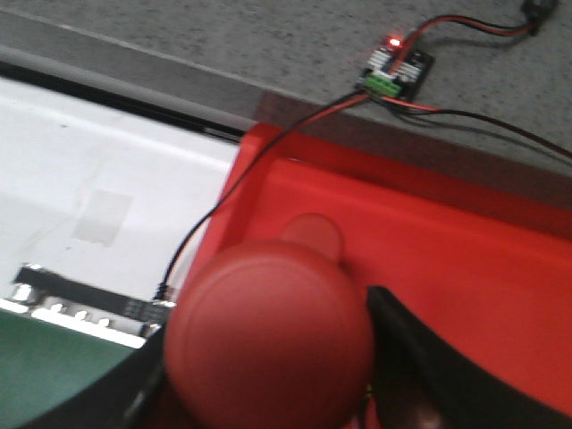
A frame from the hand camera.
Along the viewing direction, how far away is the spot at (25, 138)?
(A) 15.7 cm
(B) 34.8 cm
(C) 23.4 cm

(B) 34.8 cm

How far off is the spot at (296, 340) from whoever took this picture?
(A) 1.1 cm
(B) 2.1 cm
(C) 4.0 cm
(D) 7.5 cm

(D) 7.5 cm

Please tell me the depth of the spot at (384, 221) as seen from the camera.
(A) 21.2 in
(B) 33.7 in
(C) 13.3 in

(C) 13.3 in

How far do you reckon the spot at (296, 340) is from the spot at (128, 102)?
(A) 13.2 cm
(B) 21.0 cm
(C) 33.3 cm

(C) 33.3 cm

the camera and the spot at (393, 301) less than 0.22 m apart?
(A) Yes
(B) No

(A) Yes

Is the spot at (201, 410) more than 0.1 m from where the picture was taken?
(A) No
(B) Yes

(A) No

